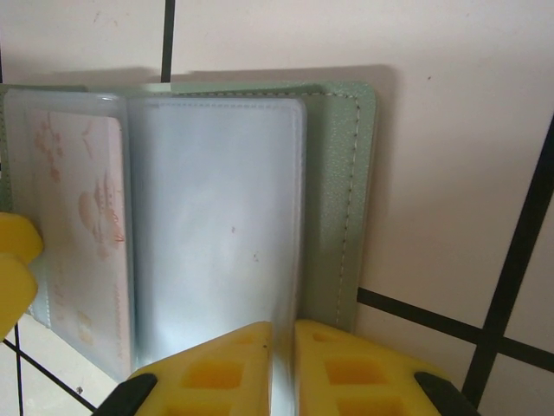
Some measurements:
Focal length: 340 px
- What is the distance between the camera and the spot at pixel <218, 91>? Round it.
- roughly 10 cm
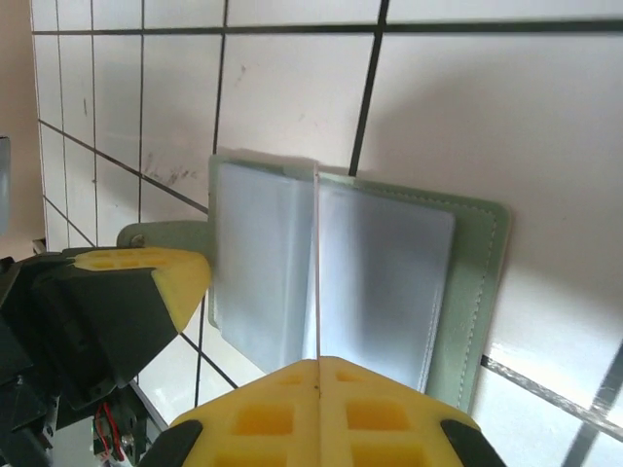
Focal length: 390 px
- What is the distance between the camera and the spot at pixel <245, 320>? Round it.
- roughly 21 cm
